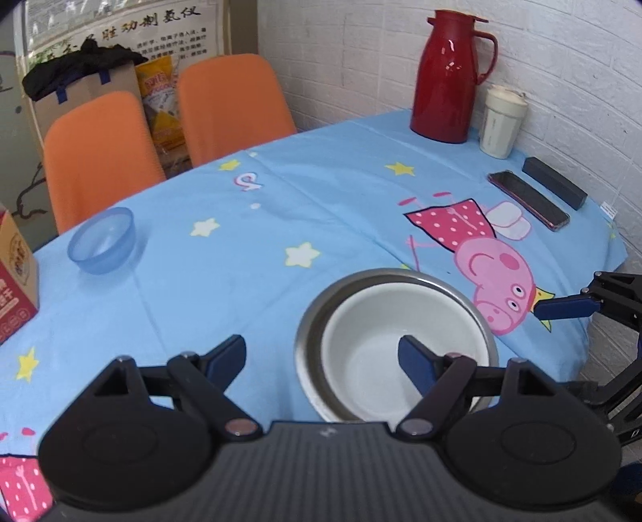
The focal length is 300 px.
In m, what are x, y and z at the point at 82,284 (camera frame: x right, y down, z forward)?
(-0.307, 0.020, 0.274)

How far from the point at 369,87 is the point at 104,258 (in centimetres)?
82.2

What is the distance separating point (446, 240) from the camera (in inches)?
13.31

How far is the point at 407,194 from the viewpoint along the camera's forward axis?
0.405 meters

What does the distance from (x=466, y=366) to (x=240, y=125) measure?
960mm

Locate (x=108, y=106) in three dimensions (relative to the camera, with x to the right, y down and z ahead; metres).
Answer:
(-0.614, -0.443, 0.558)

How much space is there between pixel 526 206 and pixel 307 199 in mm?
340

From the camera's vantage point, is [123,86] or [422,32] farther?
[123,86]

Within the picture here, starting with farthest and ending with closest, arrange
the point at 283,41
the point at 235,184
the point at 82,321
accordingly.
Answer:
the point at 283,41 > the point at 235,184 > the point at 82,321

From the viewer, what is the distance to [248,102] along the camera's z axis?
0.836 m

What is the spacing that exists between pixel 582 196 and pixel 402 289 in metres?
0.472

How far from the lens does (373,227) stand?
35.0cm

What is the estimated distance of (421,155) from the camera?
1.655 feet

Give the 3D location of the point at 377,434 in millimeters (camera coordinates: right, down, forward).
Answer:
(10, 37, 58)

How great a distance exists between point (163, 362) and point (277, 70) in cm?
127.3

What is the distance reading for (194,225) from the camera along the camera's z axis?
350 mm

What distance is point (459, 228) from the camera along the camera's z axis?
35.4 centimetres

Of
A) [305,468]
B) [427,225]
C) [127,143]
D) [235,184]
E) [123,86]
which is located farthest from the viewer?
[123,86]

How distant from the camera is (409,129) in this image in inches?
23.55

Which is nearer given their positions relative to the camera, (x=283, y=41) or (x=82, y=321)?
(x=82, y=321)

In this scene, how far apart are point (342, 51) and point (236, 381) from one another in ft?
3.143

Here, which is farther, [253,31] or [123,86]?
[253,31]

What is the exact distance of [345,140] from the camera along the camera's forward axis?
0.534m
